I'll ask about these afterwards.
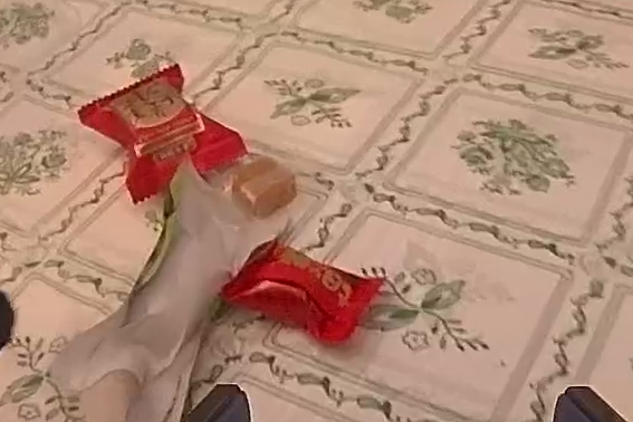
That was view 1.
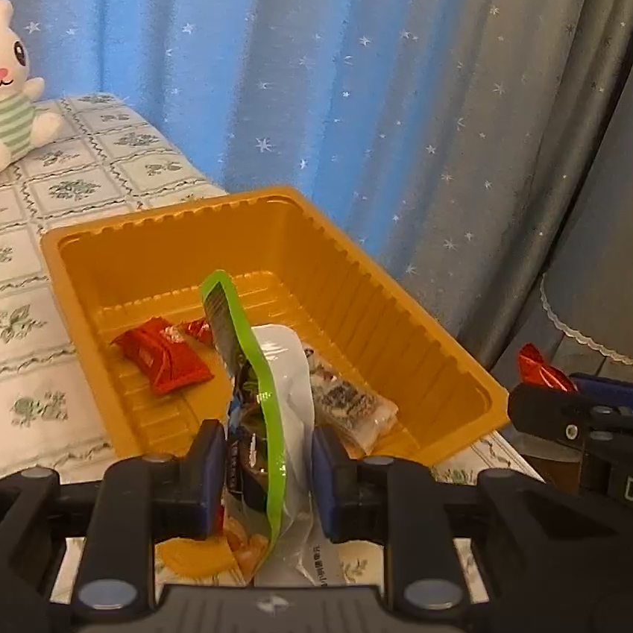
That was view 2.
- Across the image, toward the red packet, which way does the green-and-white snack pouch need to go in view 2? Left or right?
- left
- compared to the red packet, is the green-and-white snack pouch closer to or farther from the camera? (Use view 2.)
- closer
